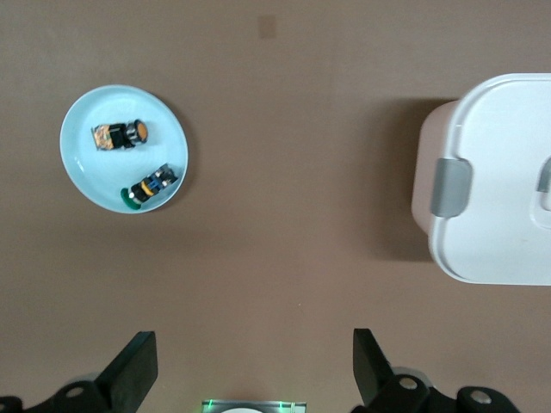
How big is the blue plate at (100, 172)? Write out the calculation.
Actual span: about 18.4 cm
Edges: (123, 85), (123, 212)
Apparent span = 212 - 85 = 127 px
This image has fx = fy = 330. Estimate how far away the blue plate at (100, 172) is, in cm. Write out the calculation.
Depth = focal length * actual span / apparent span = 330 * 18.4 / 127 = 47.8 cm
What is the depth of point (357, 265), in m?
0.552
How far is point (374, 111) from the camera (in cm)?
48.5
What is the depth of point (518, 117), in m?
0.341
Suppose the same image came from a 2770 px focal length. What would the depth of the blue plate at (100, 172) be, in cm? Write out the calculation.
Depth = focal length * actual span / apparent span = 2770 * 18.4 / 127 = 401.3 cm
